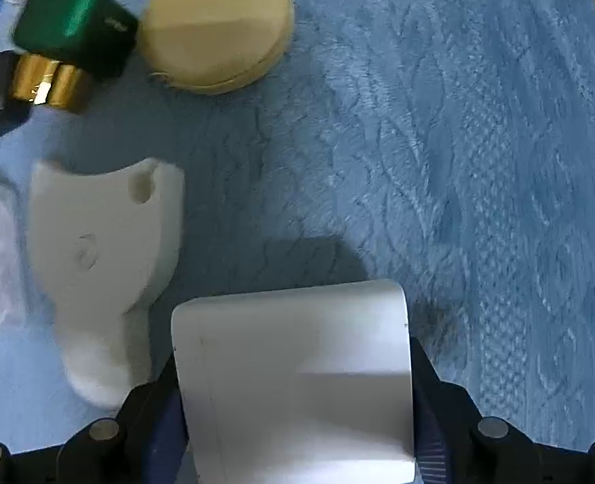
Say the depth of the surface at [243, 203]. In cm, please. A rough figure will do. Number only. 13
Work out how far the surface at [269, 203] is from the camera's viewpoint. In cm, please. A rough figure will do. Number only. 13
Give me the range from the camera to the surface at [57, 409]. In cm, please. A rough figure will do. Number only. 14
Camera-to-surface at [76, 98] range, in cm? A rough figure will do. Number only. 13
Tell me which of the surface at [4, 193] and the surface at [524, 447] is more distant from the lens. surface at [4, 193]
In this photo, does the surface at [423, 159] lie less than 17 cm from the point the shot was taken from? yes
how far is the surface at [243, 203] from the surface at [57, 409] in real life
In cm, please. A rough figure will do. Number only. 12
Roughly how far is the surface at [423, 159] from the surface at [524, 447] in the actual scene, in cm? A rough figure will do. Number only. 9
